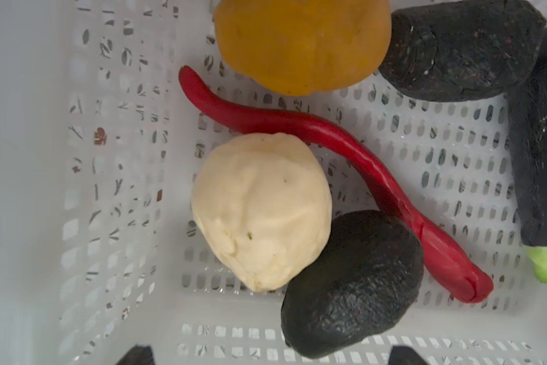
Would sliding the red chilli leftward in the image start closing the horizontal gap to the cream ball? yes
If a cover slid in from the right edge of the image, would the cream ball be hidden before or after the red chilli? after
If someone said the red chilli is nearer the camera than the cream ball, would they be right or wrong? wrong
